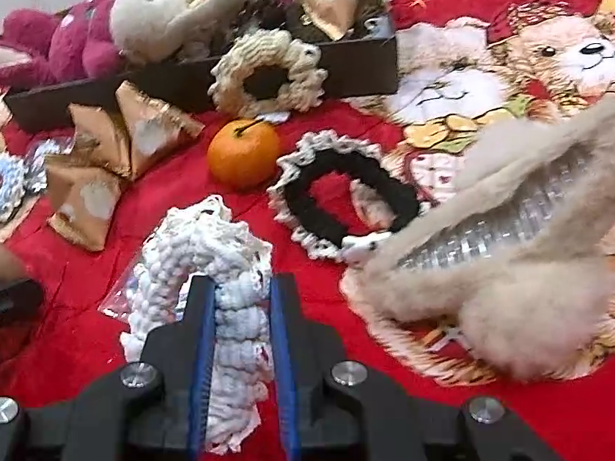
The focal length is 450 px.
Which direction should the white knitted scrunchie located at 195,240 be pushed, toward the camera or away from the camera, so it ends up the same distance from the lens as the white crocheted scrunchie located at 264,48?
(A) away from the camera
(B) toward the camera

(A)

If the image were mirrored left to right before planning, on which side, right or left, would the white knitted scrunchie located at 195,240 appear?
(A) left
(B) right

(B)

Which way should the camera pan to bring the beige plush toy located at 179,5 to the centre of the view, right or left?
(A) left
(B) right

(A)

